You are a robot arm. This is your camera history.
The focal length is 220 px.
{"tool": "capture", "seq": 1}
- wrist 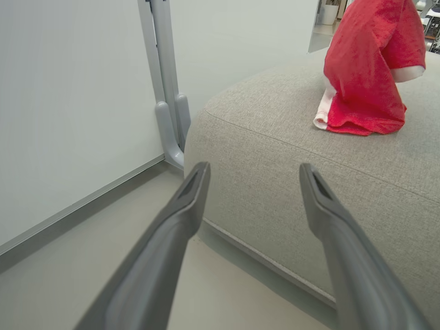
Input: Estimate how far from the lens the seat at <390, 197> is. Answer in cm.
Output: approx. 24 centimeters
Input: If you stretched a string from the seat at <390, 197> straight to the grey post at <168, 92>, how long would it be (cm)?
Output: approx. 60 centimeters
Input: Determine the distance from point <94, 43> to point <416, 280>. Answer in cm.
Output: approx. 67 centimeters
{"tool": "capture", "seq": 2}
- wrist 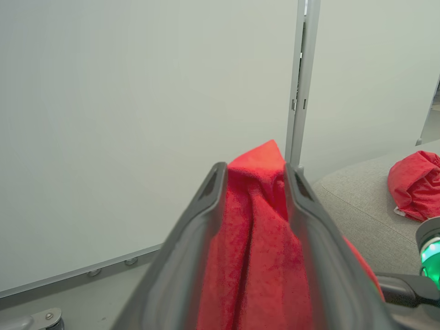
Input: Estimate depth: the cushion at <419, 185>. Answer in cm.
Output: approx. 37 centimeters
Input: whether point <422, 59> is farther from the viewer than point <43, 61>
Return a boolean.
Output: true
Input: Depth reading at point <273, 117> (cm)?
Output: approx. 76 centimeters
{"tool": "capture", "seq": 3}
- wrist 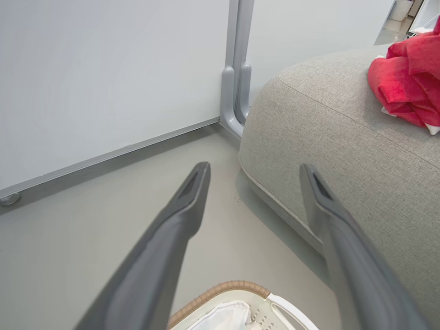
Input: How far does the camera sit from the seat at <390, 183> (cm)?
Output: approx. 27 centimeters
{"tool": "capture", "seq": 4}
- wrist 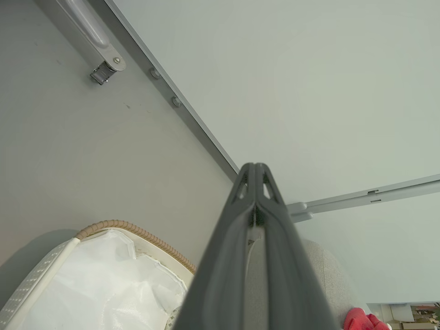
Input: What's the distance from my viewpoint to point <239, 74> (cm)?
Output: approx. 65 centimeters
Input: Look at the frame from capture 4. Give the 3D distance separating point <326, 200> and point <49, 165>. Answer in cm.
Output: approx. 85 centimeters
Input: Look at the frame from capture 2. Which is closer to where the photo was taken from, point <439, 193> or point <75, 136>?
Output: point <439, 193>
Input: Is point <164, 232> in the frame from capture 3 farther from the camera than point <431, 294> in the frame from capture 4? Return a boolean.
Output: false
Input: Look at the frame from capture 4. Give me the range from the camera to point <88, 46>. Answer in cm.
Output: approx. 64 centimeters
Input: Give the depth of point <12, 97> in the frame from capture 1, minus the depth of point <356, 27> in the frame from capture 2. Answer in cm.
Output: -31 centimeters
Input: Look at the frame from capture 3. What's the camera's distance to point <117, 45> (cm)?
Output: approx. 49 centimeters
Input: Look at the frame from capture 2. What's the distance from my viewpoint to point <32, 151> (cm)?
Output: approx. 56 centimeters
